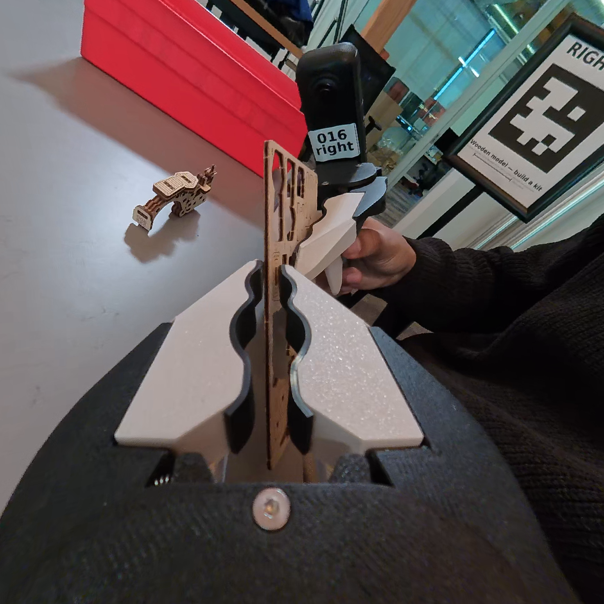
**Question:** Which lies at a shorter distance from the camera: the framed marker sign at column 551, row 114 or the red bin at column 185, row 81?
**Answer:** The red bin.

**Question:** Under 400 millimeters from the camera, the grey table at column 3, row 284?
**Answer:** Yes.

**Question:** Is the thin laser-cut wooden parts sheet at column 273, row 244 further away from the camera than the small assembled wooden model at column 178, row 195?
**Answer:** No.

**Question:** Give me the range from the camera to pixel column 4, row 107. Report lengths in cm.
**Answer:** 22.6 centimeters.

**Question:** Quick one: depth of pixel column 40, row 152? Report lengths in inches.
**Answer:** 8.7 inches.

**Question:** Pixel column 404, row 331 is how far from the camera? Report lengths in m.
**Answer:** 0.440 meters.

